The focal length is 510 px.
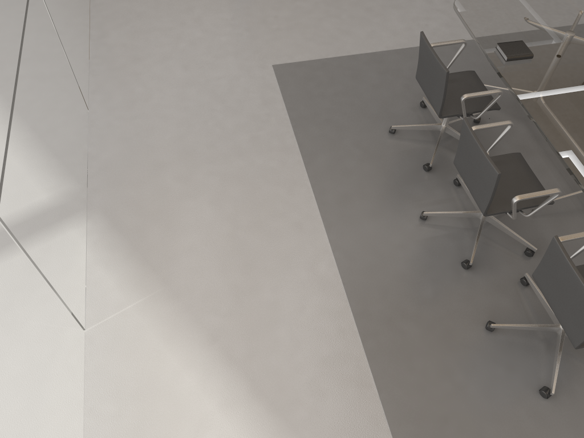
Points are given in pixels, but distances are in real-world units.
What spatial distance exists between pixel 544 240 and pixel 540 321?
0.59 metres

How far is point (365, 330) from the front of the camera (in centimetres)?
289

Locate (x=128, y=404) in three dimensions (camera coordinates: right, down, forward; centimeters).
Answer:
(-85, 97, 263)

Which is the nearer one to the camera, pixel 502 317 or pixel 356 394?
pixel 356 394

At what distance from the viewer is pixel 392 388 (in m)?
2.70

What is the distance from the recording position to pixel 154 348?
2814mm

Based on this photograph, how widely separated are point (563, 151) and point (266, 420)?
2137 millimetres

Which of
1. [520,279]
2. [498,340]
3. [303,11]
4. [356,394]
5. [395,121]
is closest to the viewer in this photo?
[356,394]

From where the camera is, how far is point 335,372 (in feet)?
9.02

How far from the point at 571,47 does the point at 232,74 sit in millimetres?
2500

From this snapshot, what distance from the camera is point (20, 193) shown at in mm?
2257

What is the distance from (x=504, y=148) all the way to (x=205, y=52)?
259 cm

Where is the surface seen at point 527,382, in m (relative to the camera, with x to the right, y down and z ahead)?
(1.27, 0.88, 2.73)

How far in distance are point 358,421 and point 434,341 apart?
634 mm

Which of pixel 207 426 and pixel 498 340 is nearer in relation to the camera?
pixel 207 426

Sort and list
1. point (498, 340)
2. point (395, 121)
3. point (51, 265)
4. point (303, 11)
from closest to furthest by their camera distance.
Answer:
point (51, 265), point (498, 340), point (395, 121), point (303, 11)

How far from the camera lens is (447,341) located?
113 inches

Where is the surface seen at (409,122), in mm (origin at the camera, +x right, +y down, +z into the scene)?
(907, -744, 3914)

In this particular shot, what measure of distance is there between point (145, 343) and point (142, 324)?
0.38 ft

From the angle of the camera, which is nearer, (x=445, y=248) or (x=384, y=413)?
(x=384, y=413)

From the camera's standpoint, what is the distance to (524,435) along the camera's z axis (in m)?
2.57

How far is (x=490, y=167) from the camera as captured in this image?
8.55 ft

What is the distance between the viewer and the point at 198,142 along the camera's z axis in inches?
148
